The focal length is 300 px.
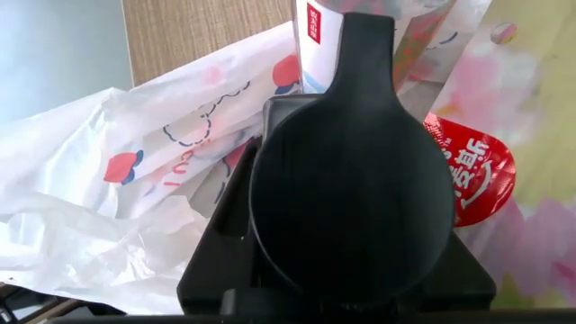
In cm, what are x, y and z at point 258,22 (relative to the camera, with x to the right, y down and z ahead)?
(-2.4, -11.0, 23.4)

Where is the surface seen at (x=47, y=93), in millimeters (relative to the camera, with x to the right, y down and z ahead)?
(-913, -254, 1100)

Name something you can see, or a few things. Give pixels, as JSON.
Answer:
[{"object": "bottle", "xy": [313, 45]}, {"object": "bag", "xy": [118, 207]}, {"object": "packet", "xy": [504, 135]}]

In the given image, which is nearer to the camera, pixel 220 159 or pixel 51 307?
pixel 220 159

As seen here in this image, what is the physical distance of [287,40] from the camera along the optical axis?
0.187 m

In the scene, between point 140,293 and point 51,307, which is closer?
point 140,293

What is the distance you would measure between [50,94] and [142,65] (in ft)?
3.823

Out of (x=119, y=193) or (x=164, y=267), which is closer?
(x=164, y=267)

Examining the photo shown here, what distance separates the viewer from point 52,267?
0.377 feet

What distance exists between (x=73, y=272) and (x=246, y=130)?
0.139 metres

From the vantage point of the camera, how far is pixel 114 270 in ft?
0.399

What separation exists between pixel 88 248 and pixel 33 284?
0.026 m

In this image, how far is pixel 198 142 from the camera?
0.215m

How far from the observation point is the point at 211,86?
188 mm

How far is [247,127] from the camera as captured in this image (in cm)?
22.4

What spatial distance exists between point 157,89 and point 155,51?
8.9 cm

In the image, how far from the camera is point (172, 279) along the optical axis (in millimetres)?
127

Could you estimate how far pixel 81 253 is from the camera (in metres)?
0.115
